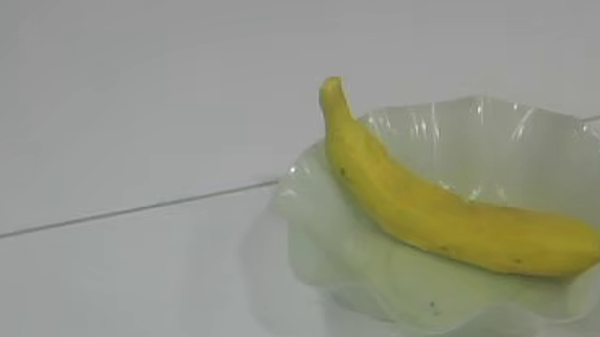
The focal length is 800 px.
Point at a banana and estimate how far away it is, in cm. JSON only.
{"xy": [504, 240], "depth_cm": 46.6}
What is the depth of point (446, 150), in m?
0.547
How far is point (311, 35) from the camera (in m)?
0.761
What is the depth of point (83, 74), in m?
0.736
